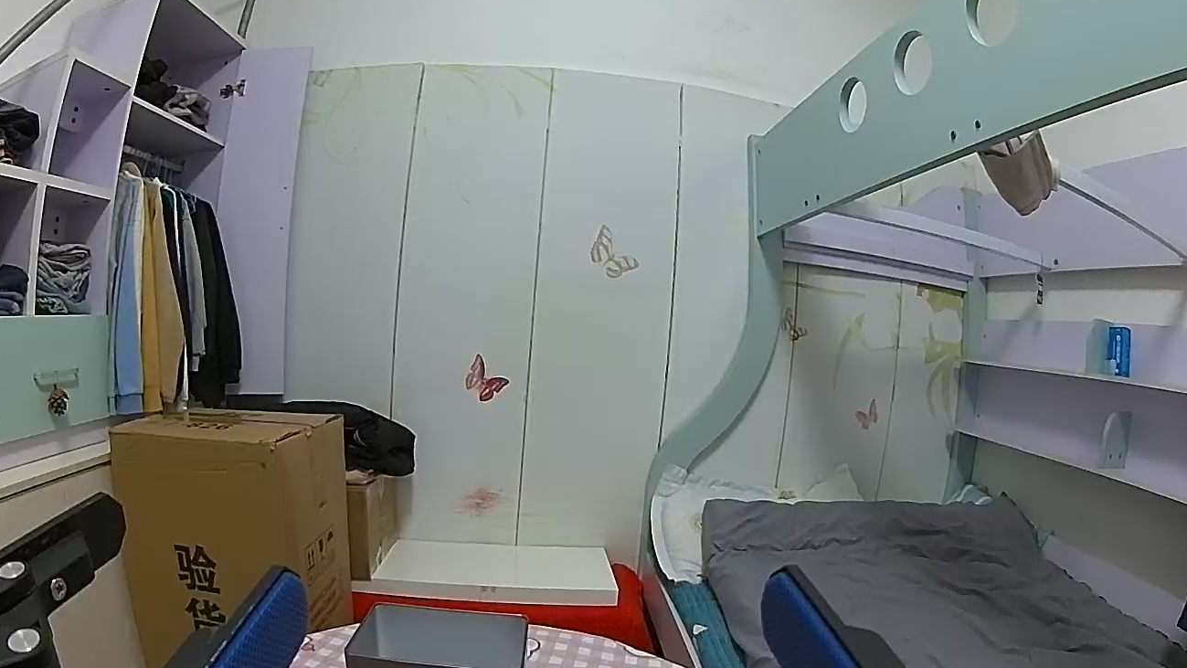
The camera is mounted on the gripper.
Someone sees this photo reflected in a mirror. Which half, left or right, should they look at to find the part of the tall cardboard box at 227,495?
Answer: Right
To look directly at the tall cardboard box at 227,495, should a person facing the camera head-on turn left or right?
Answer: Right
